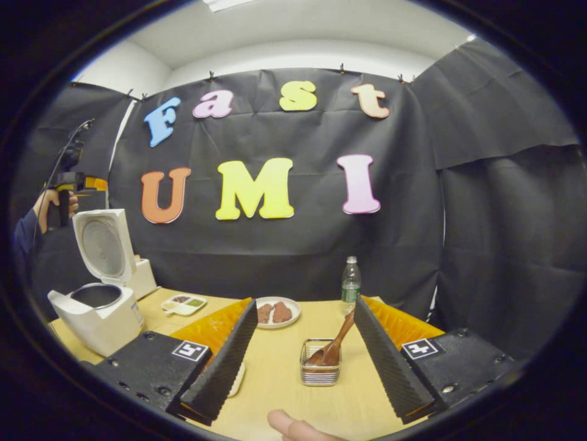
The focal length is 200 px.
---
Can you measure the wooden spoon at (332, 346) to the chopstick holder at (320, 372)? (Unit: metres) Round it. ~0.06 m
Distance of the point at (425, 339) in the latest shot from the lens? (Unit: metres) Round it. ~0.06 m
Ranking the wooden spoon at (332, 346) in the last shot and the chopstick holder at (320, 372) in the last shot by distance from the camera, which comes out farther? the wooden spoon
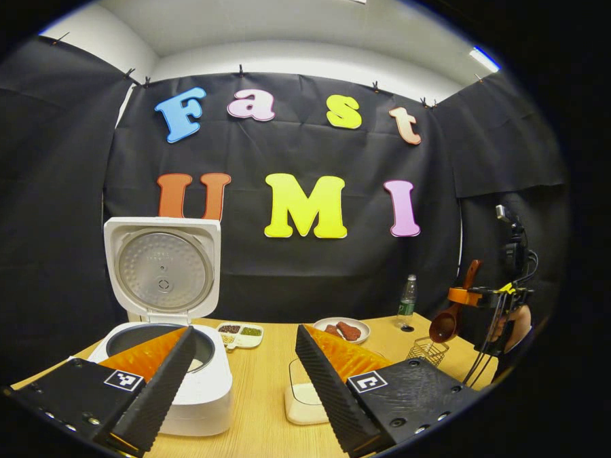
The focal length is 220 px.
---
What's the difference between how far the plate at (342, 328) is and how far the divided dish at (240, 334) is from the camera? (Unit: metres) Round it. ~0.10 m
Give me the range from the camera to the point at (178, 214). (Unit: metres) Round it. ~0.76 m
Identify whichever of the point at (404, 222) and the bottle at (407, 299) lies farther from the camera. the point at (404, 222)
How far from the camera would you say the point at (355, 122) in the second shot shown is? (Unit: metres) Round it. ~0.97 m
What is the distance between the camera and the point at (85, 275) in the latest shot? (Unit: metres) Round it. ~0.50 m
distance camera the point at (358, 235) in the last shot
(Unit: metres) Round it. ~0.92 m
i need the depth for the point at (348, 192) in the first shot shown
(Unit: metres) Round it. ~0.81 m
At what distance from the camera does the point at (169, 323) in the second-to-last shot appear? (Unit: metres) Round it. ~0.45 m
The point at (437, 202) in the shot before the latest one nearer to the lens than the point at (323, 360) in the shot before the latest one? no
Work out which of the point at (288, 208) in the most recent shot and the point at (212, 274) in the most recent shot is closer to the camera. the point at (212, 274) in the most recent shot
